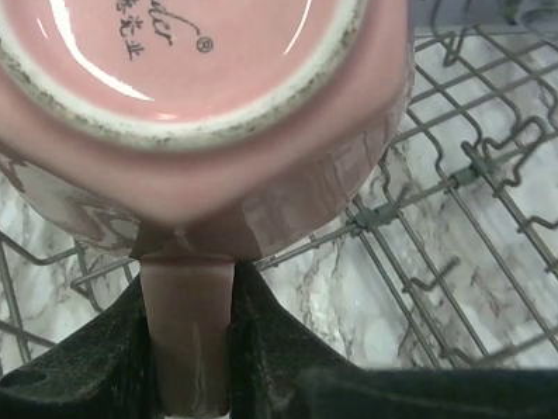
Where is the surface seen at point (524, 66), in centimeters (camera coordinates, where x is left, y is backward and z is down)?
(-18.4, -43.3, -10.8)

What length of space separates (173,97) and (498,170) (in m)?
0.376

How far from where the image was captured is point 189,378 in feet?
0.342

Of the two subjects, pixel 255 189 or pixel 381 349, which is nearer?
pixel 255 189

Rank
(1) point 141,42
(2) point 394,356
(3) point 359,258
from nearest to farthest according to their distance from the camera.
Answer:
1. (1) point 141,42
2. (2) point 394,356
3. (3) point 359,258

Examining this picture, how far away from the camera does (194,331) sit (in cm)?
9.9

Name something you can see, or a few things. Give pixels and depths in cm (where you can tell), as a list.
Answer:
- pink mug (173, 17): 7.9 cm
- grey wire dish rack (503, 214)

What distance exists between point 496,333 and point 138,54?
1.149 ft

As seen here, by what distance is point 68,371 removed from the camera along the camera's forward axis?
0.247ft

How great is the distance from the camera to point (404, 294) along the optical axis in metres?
0.382

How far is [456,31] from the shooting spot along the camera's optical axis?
44.5 centimetres

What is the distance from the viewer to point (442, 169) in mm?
409

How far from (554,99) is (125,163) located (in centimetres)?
41.5

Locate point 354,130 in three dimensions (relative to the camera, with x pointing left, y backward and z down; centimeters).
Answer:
(-1.1, -8.3, -1.2)

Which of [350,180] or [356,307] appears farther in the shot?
[356,307]

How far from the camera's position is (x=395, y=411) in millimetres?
34

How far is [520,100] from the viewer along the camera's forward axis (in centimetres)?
42.4
